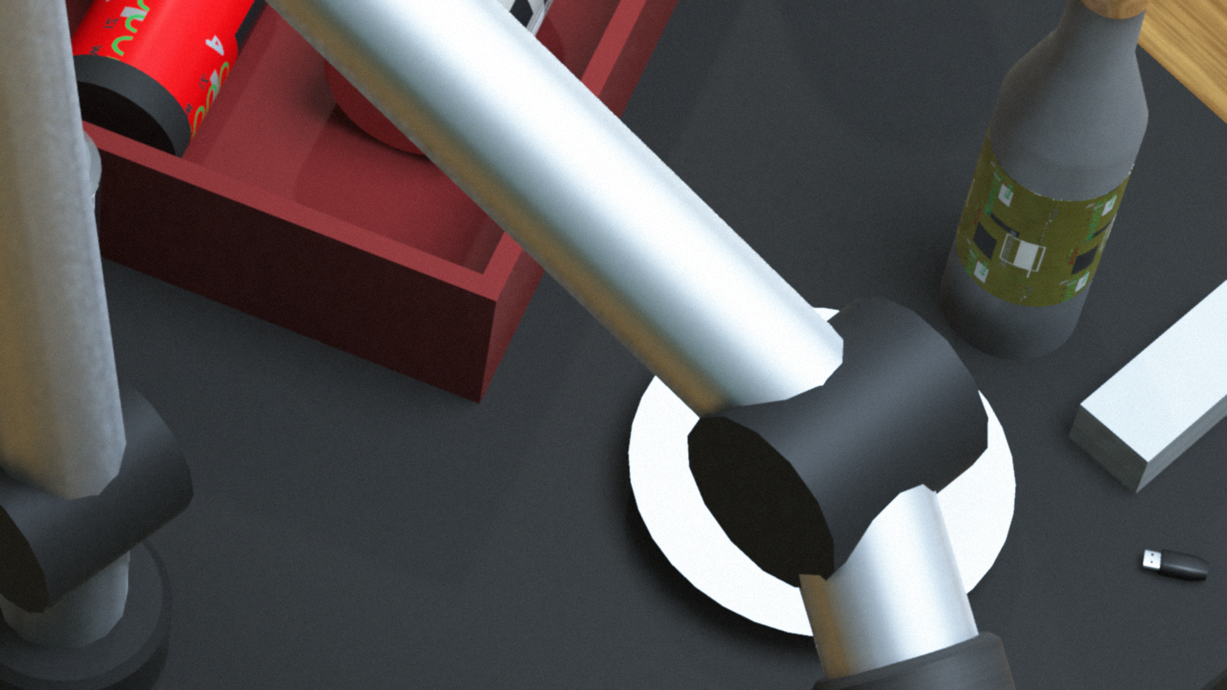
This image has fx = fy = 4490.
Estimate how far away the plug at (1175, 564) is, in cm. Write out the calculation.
True size ≈ 2.6 cm
Edge pixels: (1143, 558), (1207, 571)
Apparent size = √((1207 − 1143)² + (571 − 558)²) = 65 px
Depth = focal length × true size / apparent size = 4490 × 2.6 / 65 = 179.6 cm
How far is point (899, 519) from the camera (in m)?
1.381
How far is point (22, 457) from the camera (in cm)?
161.5
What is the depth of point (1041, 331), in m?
1.867
